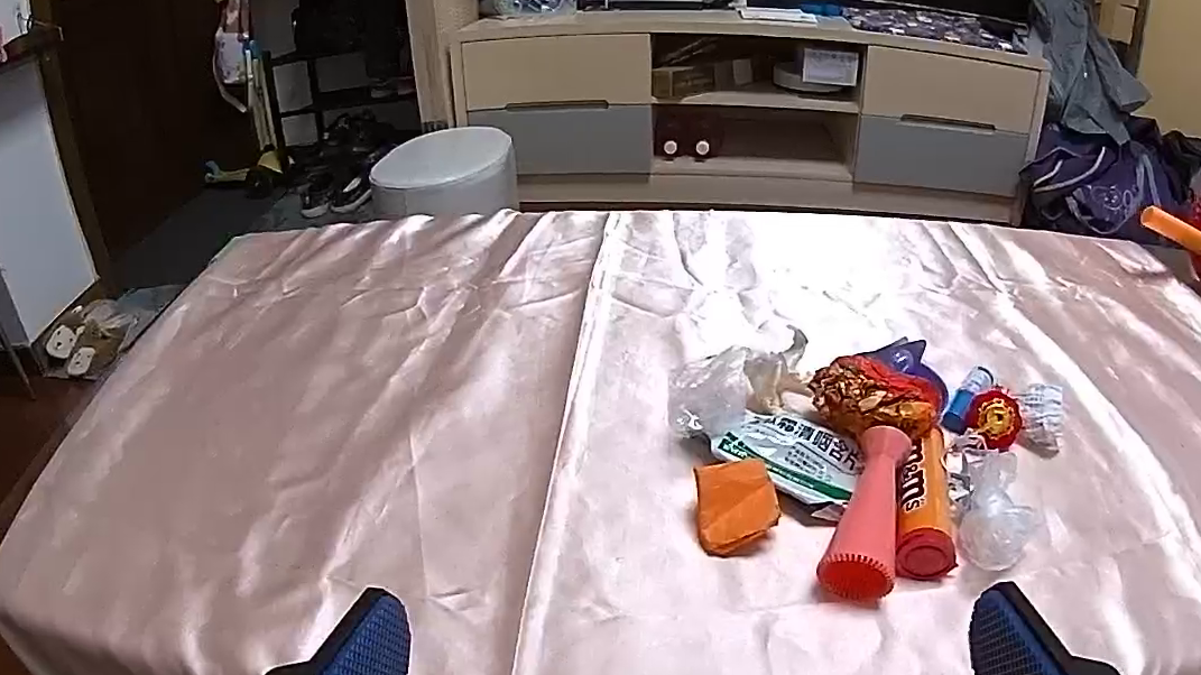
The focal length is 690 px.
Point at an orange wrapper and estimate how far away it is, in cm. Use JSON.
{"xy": [736, 507], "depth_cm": 34.7}
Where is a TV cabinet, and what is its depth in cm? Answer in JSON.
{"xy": [750, 114], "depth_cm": 173.5}
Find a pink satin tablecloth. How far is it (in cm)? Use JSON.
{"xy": [358, 440], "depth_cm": 40.0}
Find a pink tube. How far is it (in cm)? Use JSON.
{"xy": [862, 518], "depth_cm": 31.8}
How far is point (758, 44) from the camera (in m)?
1.601
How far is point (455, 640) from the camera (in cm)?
29.2
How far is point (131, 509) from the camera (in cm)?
33.6
